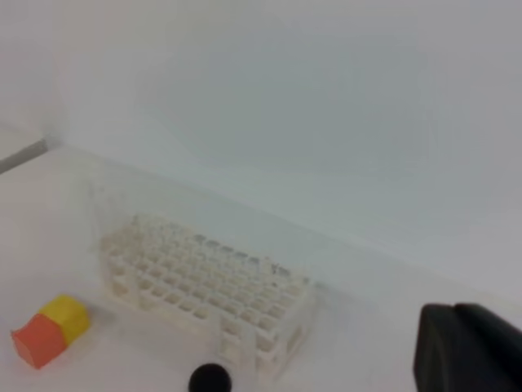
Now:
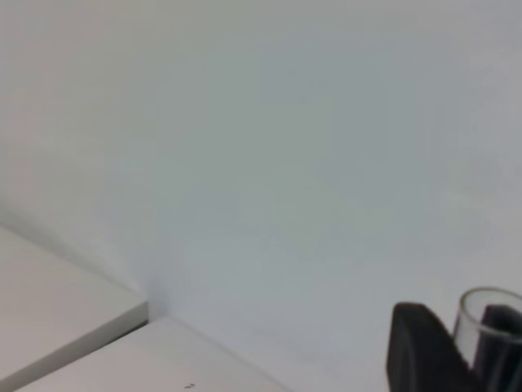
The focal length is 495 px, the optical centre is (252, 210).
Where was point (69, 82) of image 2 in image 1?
out of view
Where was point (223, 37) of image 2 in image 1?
out of view
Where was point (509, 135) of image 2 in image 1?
out of view
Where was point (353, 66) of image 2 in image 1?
out of view
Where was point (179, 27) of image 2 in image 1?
out of view
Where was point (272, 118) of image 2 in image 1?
out of view
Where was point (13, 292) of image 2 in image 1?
out of view
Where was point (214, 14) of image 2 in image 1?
out of view
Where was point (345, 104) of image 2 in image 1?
out of view
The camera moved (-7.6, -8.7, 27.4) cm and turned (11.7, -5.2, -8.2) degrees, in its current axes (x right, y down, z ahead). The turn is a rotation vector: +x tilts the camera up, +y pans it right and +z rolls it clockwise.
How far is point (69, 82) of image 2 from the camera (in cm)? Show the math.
Same point in image 1: out of view, so can't triangulate
Estimated depth ≈ 59.7 cm
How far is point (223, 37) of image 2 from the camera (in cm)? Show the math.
Same point in image 1: out of view, so can't triangulate
Estimated depth ≈ 43.2 cm
